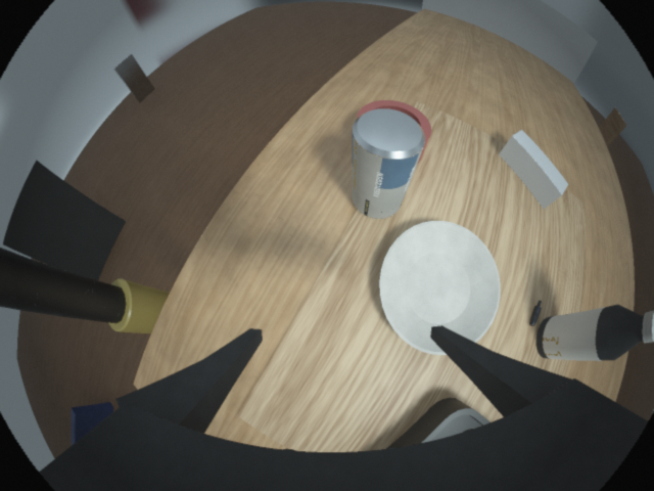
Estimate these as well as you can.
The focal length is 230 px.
Query: Relative to the camera, is the can at pixel (x=383, y=161) nearer than the plug at pixel (x=534, y=314)? Format: JSON
Result: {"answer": true}
Query: Pixel (x=167, y=145): how much farther than the block at pixel (x=533, y=169), in centimetres? Format: JSON
Result: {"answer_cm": 109.6}
Query: Find out if pixel (x=431, y=219) is farther than 10 centimeters from the camera
Format: JSON
Result: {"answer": true}
Query: The plate at pixel (x=438, y=284) is less than 50 centimeters from camera, true? Format: JSON
Result: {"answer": true}
Query: Any idea how far the block at pixel (x=533, y=169) is from the plate at pixel (x=438, y=284), in centimetres? Format: JSON
Result: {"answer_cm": 26.4}
Query: Is pixel (x=506, y=244) farther from the camera than pixel (x=322, y=99)? Format: JSON
Result: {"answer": false}
Query: Give the 3D distance separating the can at pixel (x=383, y=161) and pixel (x=267, y=287). (in centimetres) Format: JSON
Result: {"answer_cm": 19.3}
